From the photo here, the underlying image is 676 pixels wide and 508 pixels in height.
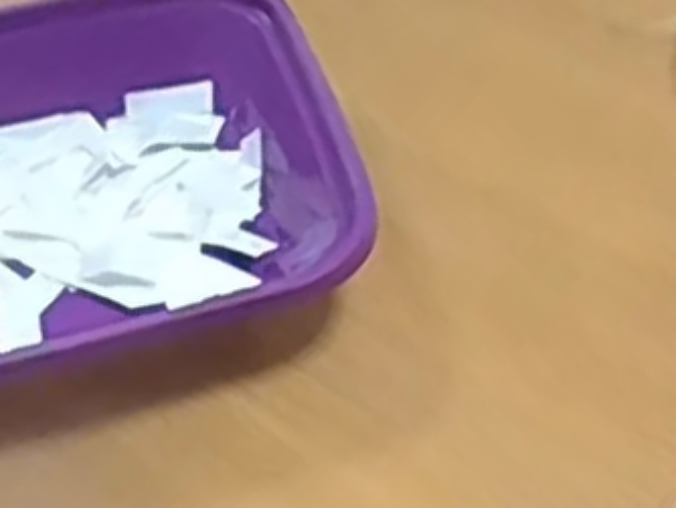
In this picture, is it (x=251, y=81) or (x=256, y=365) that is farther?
(x=251, y=81)

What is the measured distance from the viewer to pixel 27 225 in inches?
19.85

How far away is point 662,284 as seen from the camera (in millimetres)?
468

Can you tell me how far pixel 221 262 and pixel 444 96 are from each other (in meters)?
0.127

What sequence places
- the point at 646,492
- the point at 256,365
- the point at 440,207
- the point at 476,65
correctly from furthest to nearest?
the point at 476,65 > the point at 440,207 > the point at 256,365 > the point at 646,492

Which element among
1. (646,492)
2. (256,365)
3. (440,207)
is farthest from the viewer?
(440,207)

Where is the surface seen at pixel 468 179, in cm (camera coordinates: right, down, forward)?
(5.0, -2.9, 51.6)

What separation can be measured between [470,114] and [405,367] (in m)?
0.136

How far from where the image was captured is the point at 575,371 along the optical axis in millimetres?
443

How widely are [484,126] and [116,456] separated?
0.658 ft

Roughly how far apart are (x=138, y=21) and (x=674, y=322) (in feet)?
0.784

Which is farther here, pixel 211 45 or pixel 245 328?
pixel 211 45

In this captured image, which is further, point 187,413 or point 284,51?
point 284,51

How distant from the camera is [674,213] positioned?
0.490 meters

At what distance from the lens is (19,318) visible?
47.5 cm

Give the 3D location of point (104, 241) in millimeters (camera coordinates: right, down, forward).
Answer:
(-83, -4, 495)

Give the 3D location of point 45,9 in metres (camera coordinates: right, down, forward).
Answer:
(-0.111, -0.093, 0.532)

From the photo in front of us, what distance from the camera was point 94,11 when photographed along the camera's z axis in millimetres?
534

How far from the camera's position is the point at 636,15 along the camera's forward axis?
56.9 centimetres

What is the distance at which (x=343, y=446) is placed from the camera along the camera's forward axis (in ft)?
1.408

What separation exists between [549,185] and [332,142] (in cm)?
9.0

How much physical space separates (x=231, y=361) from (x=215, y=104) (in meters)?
0.127

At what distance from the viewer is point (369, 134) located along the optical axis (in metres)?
0.534
